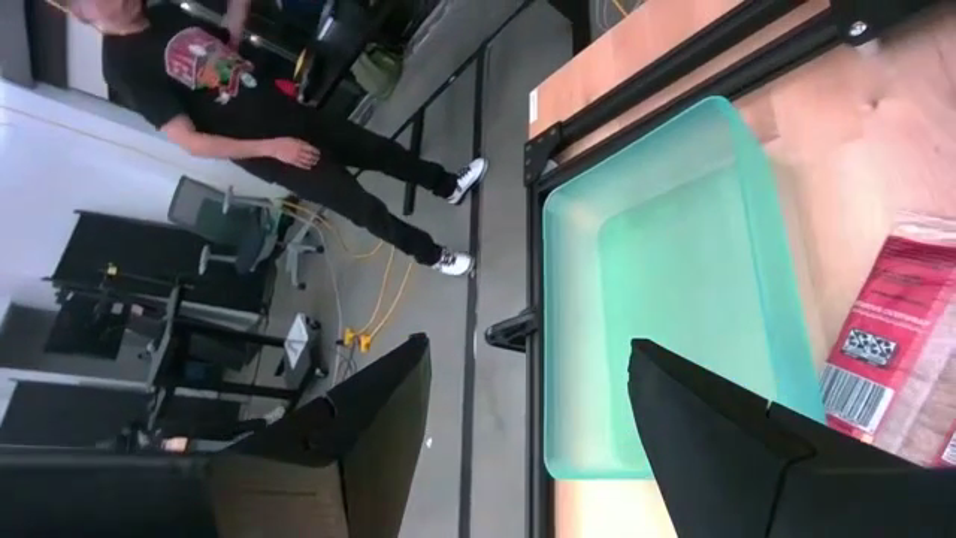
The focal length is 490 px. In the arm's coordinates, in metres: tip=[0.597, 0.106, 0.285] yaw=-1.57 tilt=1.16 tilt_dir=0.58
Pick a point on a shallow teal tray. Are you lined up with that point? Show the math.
Shallow teal tray: at (656, 284)
Where the gripper would land, going straight down: (910, 471)
Error right in the image ≈ -0.118 m
Error up in the image ≈ 0.163 m
Image right, in the arm's axes = (cos(yaw), sin(yaw)) = (cos(-1.57), sin(-1.57)) = (0.001, -1.000)
Image up, in the arm's axes = (-sin(yaw), cos(yaw)) = (1.000, 0.001)
Move = error right * image right + error up * image up = -0.118 * (0.001, -1.000) + 0.163 * (1.000, 0.001) = (0.163, 0.118) m
New position = tip + move = (0.597, 0.106) + (0.163, 0.118) = (0.760, 0.224) m
Length of the move = sqrt(0.163^2 + 0.118^2) = 0.201 m
Lined up (within 0.02 m)? 0.201 >= 0.02, so no
